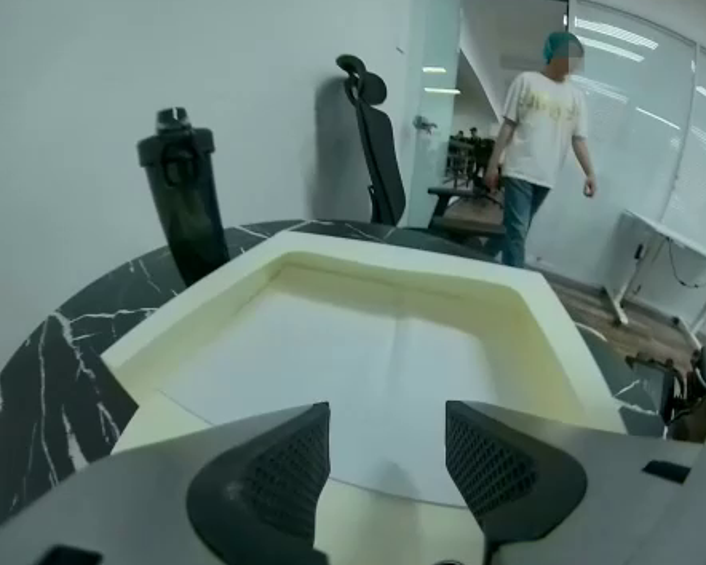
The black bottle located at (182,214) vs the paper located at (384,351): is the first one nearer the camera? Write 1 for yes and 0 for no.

0

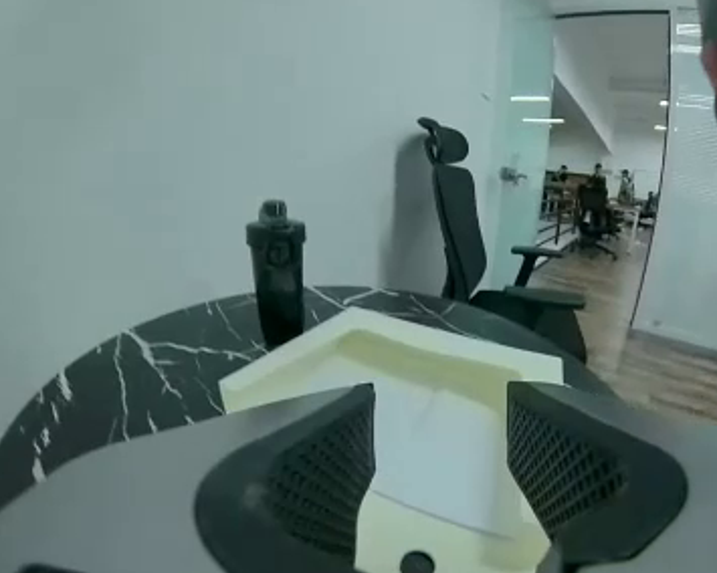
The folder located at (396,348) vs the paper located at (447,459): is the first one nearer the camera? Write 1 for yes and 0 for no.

0

